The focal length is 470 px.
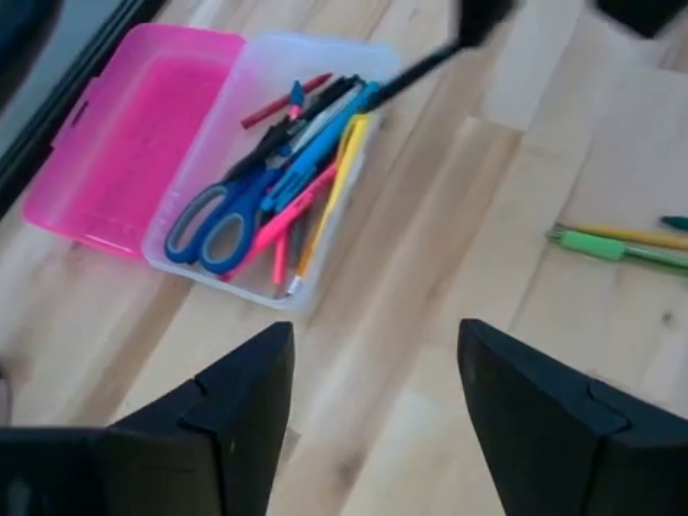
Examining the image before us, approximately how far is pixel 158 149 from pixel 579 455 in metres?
0.42

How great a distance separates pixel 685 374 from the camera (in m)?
0.26

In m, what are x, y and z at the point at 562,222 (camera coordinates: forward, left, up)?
(0.311, -0.146, 0.023)

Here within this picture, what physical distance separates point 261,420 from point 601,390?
0.176ft

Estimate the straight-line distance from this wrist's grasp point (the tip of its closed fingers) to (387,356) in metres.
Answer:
0.20

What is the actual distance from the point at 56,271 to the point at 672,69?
1.668 feet

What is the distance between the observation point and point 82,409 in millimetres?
337

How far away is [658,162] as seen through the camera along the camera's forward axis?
31.3 centimetres

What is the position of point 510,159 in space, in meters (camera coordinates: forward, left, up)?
(0.337, -0.120, 0.071)

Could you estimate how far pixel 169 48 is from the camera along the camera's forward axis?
44.3 cm

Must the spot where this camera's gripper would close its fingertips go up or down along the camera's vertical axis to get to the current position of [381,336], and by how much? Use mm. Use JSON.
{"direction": "down", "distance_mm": 32}

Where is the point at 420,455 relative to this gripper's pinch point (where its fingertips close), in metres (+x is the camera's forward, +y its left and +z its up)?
(0.168, -0.038, -0.098)

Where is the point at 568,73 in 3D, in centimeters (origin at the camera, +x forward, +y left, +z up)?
(35.4, -17.0, 14.0)

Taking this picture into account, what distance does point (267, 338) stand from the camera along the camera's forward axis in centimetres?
9.4

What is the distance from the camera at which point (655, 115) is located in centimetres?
32.6

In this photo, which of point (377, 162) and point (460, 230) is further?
point (377, 162)

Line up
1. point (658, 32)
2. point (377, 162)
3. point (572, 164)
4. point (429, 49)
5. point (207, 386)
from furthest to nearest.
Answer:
point (429, 49)
point (377, 162)
point (572, 164)
point (658, 32)
point (207, 386)

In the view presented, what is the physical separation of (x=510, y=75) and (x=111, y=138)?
13.91 inches

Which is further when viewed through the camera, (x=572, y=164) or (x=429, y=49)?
(x=429, y=49)

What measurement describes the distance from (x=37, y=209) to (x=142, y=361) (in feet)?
0.55

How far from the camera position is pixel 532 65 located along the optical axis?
364 millimetres

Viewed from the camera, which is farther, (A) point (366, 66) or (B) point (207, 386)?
(A) point (366, 66)

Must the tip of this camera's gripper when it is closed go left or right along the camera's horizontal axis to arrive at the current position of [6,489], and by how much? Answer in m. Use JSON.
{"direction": "left", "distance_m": 0.034}

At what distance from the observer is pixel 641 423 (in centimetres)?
6.1

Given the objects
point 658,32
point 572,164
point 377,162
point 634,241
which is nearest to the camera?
point 658,32

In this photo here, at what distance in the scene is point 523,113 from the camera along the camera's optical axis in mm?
349

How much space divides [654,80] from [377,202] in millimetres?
217
